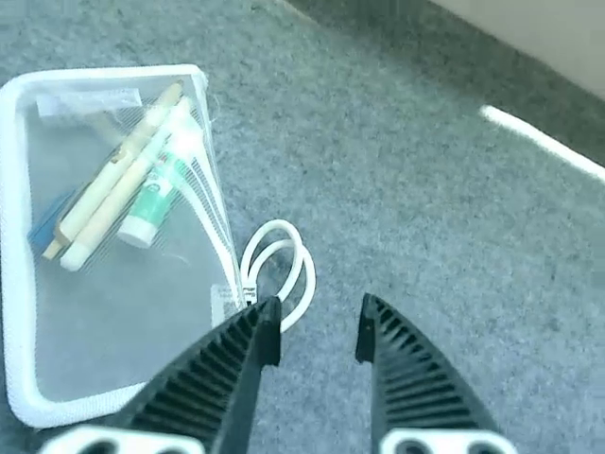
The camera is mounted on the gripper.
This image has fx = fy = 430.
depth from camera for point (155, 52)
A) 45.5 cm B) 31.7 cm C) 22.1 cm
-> B) 31.7 cm
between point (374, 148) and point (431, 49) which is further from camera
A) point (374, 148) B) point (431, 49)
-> B) point (431, 49)
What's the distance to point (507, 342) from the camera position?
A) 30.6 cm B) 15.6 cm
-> A) 30.6 cm
